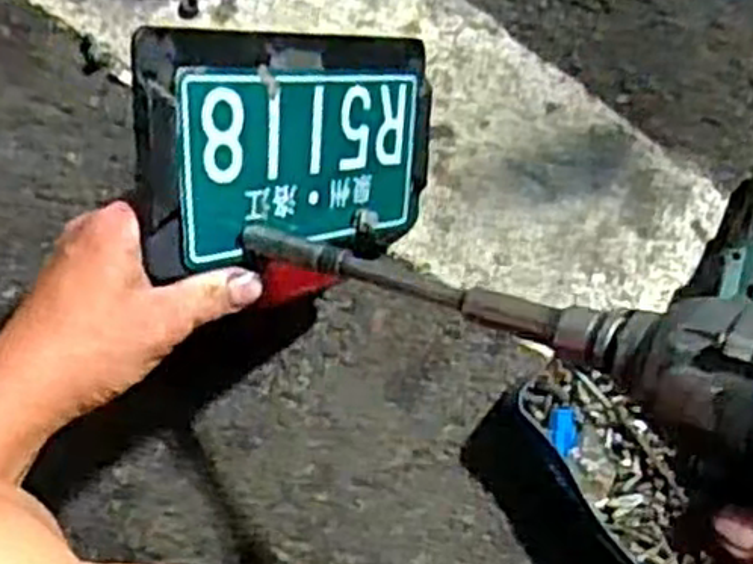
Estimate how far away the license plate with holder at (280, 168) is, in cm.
50.6
